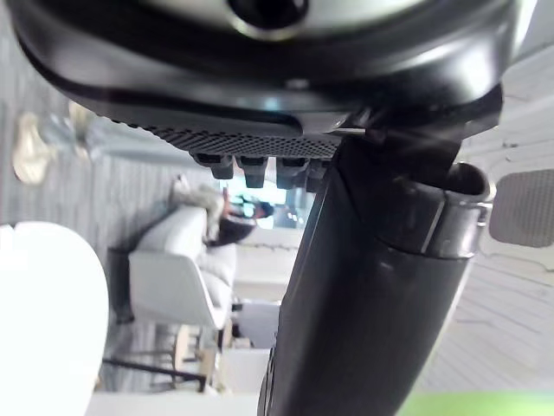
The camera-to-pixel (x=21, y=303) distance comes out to 55 centimeters.
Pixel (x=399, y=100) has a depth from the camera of 5 centimeters.
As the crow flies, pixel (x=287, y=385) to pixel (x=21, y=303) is 75 centimeters.
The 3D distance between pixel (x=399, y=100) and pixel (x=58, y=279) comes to 87 centimeters.
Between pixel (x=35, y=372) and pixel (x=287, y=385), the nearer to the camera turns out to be pixel (x=287, y=385).
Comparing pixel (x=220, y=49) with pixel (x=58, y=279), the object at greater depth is pixel (x=58, y=279).
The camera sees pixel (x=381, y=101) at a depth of 5 centimeters.
